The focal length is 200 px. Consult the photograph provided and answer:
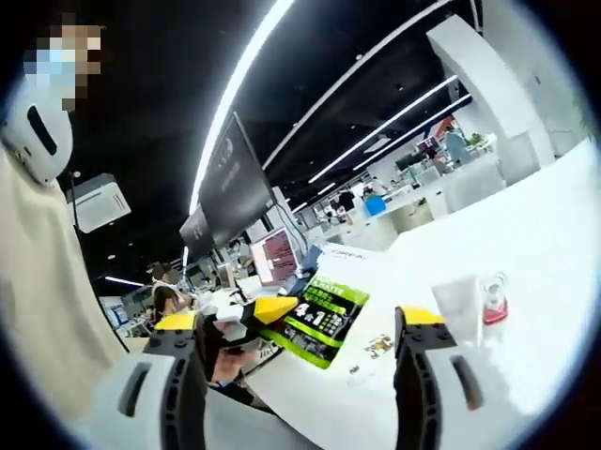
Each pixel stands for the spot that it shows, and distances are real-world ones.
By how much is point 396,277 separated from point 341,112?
317.3 centimetres

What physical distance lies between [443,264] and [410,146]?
495.6 cm

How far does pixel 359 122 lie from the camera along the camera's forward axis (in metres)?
3.45

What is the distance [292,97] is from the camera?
2.25 meters

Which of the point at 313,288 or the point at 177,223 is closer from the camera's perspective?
the point at 313,288

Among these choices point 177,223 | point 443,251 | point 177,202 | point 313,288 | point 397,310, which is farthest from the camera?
point 177,223

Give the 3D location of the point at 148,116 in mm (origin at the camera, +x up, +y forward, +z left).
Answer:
(1093, 1336, 1509)

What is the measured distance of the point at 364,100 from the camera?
9.163 feet

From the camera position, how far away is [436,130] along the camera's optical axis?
3941mm

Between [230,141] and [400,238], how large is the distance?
1033 mm

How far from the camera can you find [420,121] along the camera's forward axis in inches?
158.05

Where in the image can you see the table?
(526,234)

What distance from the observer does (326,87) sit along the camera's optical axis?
88.34 inches

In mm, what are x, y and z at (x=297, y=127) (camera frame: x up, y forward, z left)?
(1563, 2885, 20)

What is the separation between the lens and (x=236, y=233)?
76.3 centimetres

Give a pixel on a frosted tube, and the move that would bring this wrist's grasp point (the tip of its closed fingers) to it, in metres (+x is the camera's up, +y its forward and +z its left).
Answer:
(460,302), offset (-0.035, 0.030, -0.176)

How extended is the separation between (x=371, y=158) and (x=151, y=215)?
17.092ft

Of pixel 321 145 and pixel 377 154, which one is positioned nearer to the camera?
pixel 321 145

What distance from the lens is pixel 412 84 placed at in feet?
8.33

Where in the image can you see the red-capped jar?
(494, 306)
